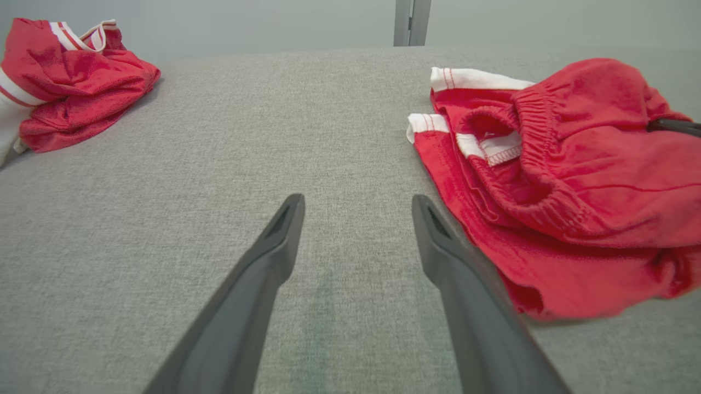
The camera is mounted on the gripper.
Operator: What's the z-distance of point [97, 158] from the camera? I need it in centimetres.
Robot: It's roughly 20.7 centimetres from the lens.
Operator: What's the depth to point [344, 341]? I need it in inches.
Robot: 4.7 inches, roughly.
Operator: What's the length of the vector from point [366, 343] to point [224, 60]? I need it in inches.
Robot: They're about 14.4 inches apart.
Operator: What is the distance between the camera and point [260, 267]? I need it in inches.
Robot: About 2.8 inches from the camera.
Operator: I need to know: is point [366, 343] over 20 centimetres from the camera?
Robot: No.
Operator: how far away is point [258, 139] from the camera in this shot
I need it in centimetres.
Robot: Roughly 20.7 centimetres from the viewpoint.
